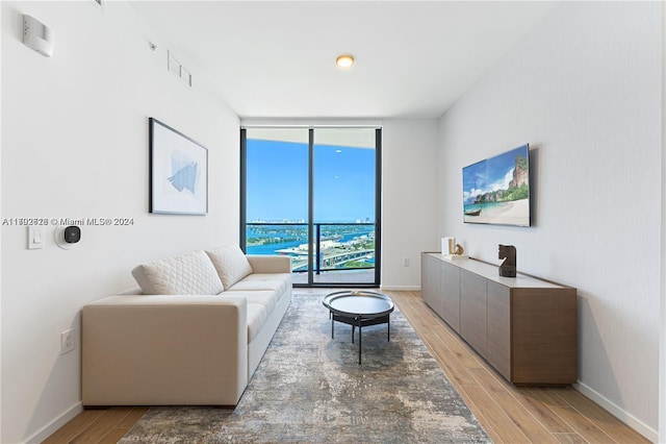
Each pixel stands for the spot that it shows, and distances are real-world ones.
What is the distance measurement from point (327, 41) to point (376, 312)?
7.76 ft

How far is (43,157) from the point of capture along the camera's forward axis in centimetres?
153

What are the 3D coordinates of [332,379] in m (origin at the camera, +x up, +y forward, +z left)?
(-1.12, 2.11, 0.00)

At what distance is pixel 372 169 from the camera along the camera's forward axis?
497 centimetres

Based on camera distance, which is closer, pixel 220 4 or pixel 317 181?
pixel 220 4

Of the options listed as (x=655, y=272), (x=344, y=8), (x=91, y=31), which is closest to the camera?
(x=655, y=272)

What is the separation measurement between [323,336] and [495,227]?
2.03 metres

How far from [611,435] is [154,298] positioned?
2.68 meters

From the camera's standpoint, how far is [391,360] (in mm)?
2406

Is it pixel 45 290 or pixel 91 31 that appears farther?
pixel 91 31

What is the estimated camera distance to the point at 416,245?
15.6 ft

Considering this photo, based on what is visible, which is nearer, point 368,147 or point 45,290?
point 45,290

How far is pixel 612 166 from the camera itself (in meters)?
1.73

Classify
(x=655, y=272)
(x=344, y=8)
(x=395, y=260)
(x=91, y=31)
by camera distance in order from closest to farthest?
(x=655, y=272), (x=91, y=31), (x=344, y=8), (x=395, y=260)

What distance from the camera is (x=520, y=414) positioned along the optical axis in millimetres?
1753

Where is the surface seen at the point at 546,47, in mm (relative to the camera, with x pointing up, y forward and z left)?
(1341, 2279, -1645)

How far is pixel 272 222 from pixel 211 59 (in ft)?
8.86

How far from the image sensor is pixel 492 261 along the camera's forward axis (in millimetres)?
3061

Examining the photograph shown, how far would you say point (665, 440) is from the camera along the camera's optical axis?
2.64 feet

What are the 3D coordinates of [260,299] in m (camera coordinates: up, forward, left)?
(-0.67, 2.57, 0.63)

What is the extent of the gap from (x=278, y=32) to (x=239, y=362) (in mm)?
2510

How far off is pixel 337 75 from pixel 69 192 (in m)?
2.57

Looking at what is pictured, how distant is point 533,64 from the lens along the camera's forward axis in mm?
2441
